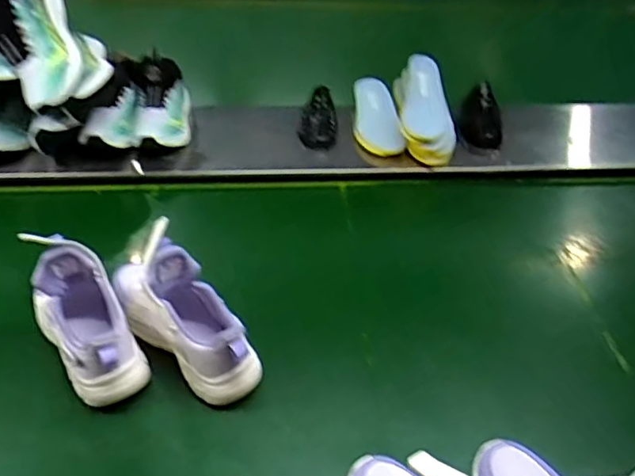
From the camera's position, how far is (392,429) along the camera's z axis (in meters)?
0.608

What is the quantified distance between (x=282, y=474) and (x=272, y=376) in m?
0.129

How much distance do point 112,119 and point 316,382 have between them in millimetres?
625

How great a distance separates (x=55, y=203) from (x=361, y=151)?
591mm

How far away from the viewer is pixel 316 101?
1.076 m

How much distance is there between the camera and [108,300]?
63.6 cm

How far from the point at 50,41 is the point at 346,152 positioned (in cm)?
56.9

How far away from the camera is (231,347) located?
0.579 metres

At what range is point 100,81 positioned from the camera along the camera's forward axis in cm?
87.7

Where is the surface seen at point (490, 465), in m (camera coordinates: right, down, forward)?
(0.171, 0.224, 0.521)

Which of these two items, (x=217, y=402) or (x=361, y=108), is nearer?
(x=217, y=402)

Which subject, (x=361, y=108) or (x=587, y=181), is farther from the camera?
(x=587, y=181)

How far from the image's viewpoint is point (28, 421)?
0.610 metres

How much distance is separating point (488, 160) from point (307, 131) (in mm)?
372

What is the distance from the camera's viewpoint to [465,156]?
3.702 ft

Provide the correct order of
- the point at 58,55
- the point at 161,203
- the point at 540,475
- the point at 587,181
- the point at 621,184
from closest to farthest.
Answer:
the point at 540,475
the point at 58,55
the point at 161,203
the point at 621,184
the point at 587,181

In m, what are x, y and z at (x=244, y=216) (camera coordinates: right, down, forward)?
(-0.131, -0.038, 0.942)

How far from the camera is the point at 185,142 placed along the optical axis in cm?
101.3

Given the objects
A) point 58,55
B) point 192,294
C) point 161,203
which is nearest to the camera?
point 192,294

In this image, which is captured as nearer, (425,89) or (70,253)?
(70,253)

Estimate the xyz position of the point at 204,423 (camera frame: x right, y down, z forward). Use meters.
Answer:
(-0.131, 0.215, 0.610)

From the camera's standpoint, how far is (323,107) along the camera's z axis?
3.523ft

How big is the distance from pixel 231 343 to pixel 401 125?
605mm
